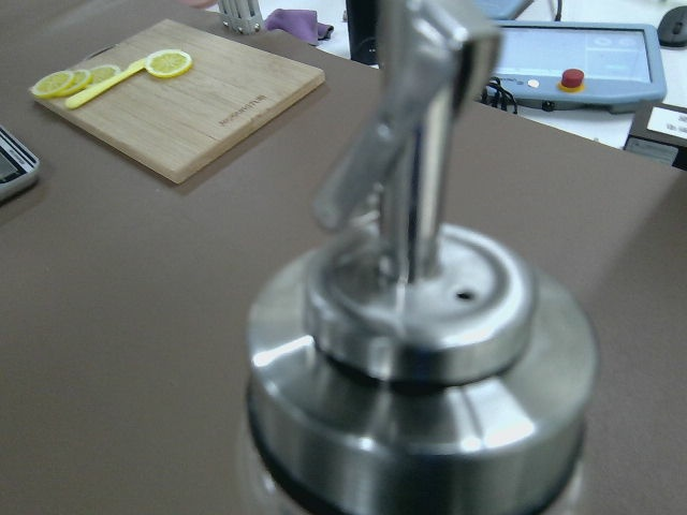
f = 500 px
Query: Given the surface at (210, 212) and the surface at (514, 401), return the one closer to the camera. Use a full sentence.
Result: Of the two, the surface at (210, 212) and the surface at (514, 401), the one nearest the camera is the surface at (514, 401).
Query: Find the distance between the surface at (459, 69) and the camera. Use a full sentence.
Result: The z-distance from the camera to the surface at (459, 69) is 0.10 meters.
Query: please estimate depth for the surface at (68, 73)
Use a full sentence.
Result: In camera coordinates, the surface at (68, 73) has a depth of 0.66 meters.
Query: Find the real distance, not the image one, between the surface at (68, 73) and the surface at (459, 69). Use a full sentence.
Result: Going straight from the surface at (68, 73) to the surface at (459, 69) covers 0.71 meters.
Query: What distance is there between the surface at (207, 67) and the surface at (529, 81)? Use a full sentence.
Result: The distance separating the surface at (207, 67) and the surface at (529, 81) is roughly 0.45 meters.
